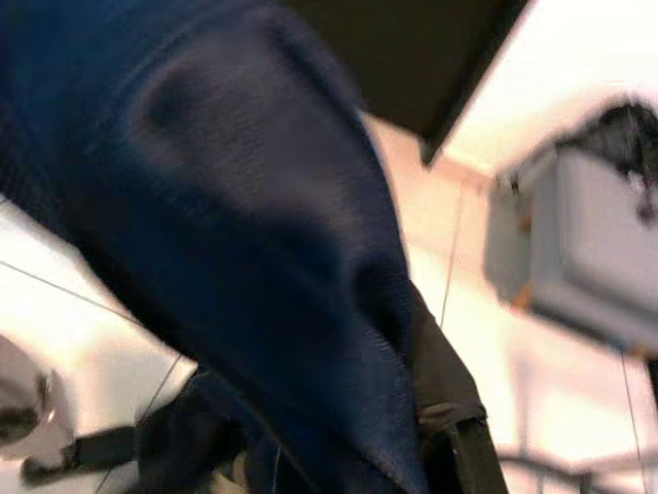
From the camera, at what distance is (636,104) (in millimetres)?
987

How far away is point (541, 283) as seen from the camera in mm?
978

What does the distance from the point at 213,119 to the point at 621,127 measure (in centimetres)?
119.0

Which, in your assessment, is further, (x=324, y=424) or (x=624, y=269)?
(x=624, y=269)

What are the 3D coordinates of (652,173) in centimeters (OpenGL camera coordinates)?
(75.5, 16.1, -96.2)

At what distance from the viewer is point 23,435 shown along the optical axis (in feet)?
1.632

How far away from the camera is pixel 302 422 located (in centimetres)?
6.2

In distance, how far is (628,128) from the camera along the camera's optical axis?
974mm

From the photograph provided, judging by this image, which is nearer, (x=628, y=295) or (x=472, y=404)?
(x=472, y=404)

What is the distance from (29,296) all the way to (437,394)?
1.016 metres

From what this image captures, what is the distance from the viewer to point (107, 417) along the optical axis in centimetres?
77.4

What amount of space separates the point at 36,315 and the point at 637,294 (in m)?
1.228

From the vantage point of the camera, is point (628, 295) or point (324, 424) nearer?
point (324, 424)

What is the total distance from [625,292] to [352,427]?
101.4 centimetres

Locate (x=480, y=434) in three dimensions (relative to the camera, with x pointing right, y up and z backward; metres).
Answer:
(0.024, -0.030, -0.064)

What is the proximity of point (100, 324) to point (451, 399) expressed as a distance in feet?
3.119

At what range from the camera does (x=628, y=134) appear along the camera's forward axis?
0.971m

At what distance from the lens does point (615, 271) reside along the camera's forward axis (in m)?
0.834

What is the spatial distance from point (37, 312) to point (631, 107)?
4.606ft

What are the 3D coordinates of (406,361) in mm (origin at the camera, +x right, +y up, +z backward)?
(12, -19, -65)

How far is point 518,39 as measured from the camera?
1.024 meters
